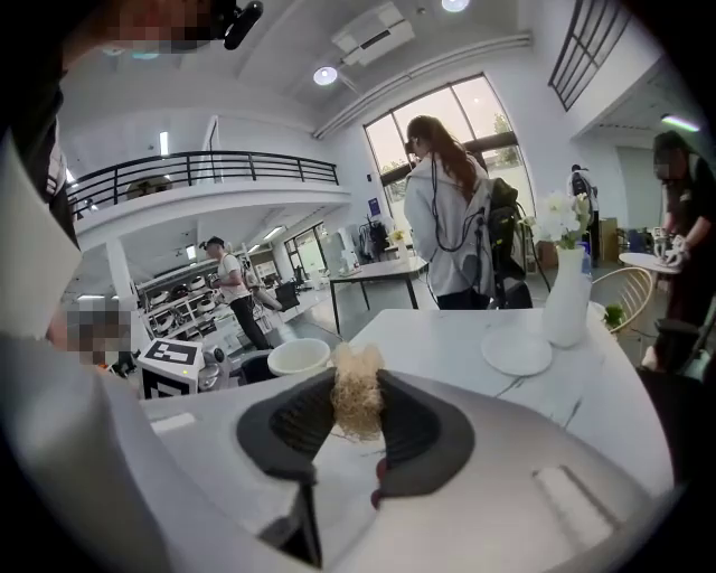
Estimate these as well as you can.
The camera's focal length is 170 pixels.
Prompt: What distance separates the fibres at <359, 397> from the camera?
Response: 0.093 m

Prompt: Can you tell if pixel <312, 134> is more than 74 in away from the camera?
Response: yep

